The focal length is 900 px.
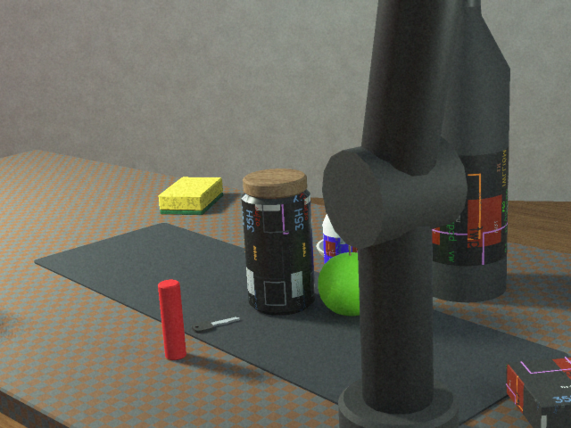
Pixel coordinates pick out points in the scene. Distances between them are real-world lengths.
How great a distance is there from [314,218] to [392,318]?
61.1 centimetres

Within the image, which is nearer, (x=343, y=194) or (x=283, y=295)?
(x=343, y=194)

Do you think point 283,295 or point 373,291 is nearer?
point 373,291

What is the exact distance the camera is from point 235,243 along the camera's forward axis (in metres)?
1.15

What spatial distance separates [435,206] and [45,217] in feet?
2.75

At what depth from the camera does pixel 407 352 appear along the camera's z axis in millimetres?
636

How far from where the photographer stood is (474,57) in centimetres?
86.7

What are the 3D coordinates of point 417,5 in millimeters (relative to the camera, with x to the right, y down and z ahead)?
(79, -125, 543)

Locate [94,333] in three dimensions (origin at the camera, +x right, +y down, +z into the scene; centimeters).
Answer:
(-19.2, 12.1, 90.5)

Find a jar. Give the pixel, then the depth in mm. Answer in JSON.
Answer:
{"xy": [278, 241], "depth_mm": 891}

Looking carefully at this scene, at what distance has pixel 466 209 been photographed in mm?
903

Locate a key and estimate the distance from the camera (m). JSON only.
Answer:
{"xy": [210, 325], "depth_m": 0.897}

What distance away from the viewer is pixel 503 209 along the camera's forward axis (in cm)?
91.9

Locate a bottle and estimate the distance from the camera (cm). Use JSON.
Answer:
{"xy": [484, 161], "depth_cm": 89.0}

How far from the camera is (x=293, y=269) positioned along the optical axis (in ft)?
2.96

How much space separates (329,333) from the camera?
873 mm

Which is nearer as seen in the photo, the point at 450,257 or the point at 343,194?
the point at 343,194

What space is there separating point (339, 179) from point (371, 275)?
71mm

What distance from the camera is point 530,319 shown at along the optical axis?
88.3 centimetres

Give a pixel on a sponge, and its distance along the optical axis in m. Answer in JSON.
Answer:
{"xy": [191, 196], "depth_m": 1.277}

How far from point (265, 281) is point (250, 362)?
10.9cm
